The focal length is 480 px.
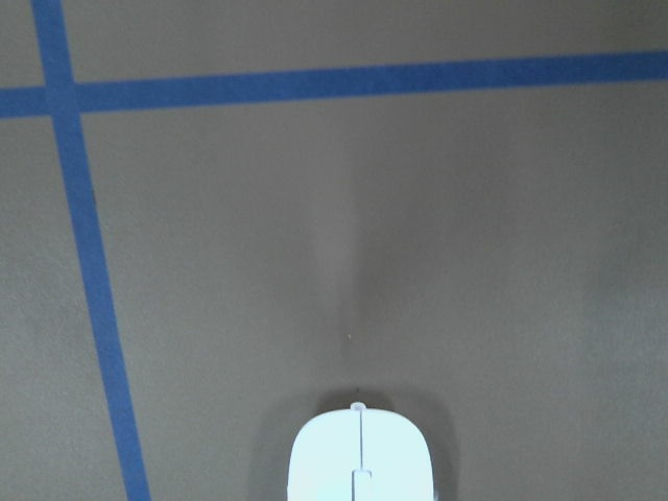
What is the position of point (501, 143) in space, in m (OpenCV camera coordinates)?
(0.061, -0.040, 0.176)

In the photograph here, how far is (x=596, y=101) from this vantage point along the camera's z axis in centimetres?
17.3

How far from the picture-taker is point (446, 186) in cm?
18.0

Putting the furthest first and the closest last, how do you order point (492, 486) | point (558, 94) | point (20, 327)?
point (492, 486)
point (20, 327)
point (558, 94)

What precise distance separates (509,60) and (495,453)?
0.161 m

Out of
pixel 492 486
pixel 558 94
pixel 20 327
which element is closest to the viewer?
pixel 558 94

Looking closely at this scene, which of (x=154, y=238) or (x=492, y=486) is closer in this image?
(x=154, y=238)

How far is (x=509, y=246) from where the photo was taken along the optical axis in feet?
0.613

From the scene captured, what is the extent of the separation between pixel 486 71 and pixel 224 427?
0.174m

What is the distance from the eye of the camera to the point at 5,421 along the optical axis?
0.203 m

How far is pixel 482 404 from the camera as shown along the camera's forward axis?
0.205m

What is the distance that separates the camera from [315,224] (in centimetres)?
18.3

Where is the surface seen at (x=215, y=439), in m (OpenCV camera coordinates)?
(-0.051, 0.080, 0.207)

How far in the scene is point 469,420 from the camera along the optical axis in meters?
0.207

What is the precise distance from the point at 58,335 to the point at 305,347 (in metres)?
0.099

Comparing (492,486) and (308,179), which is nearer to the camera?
(308,179)

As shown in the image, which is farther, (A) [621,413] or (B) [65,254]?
(A) [621,413]

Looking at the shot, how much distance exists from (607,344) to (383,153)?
122mm

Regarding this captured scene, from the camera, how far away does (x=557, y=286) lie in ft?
0.629

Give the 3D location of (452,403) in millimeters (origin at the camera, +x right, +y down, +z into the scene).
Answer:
(50, 64, 204)

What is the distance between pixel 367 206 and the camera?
0.594 feet

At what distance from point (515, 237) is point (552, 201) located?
0.062ft

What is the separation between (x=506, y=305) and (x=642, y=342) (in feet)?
0.200
